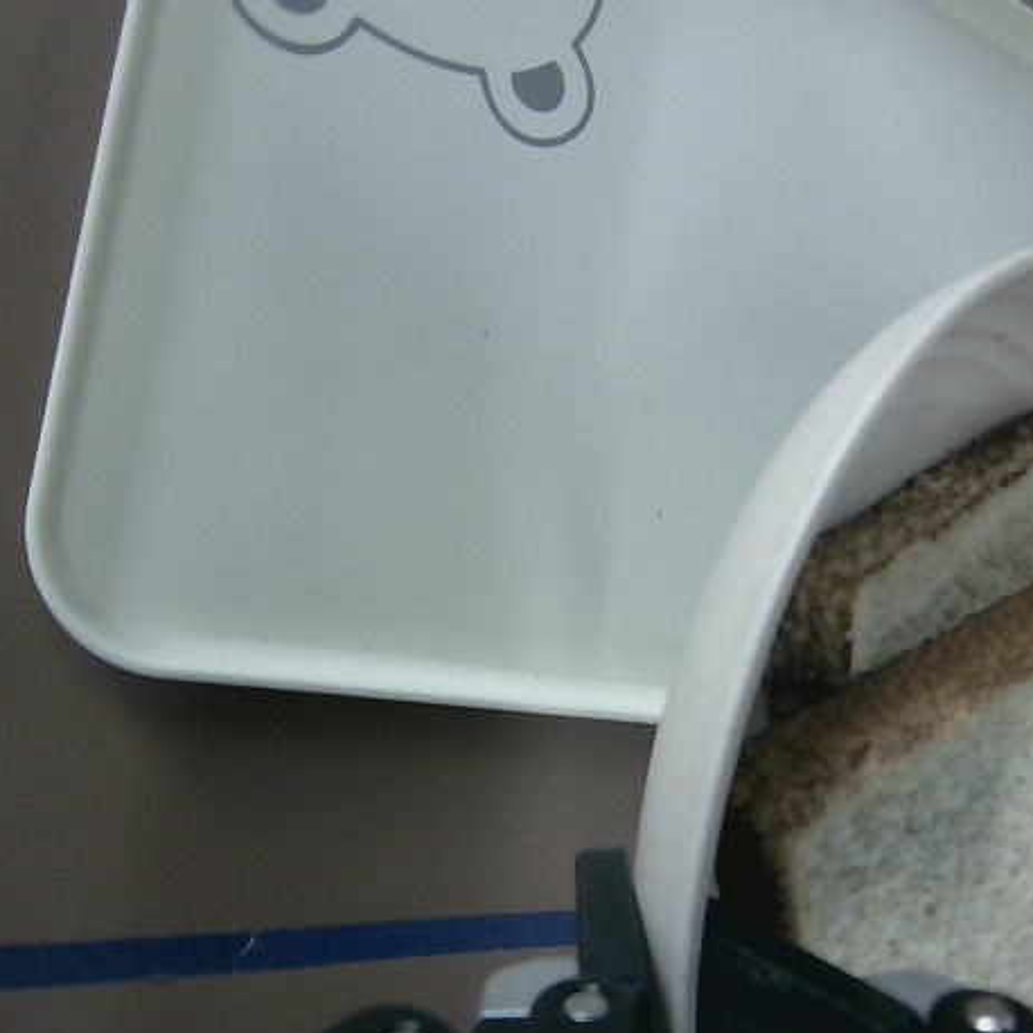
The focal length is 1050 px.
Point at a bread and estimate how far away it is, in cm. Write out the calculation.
Location: (995, 517)
Opposite edges: (907, 481), (977, 610)
Size in the image = √((977 − 907)² + (610 − 481)²) = 147 px
Real size ≈ 3.0 cm
Distance from the camera = focal length × real size ÷ size in the image = 1050 × 3.0 ÷ 147 = 21.4 cm
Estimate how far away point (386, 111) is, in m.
0.273
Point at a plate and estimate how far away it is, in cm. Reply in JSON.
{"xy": [463, 298], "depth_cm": 28.4}
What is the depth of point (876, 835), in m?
0.188
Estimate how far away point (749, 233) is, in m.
0.331
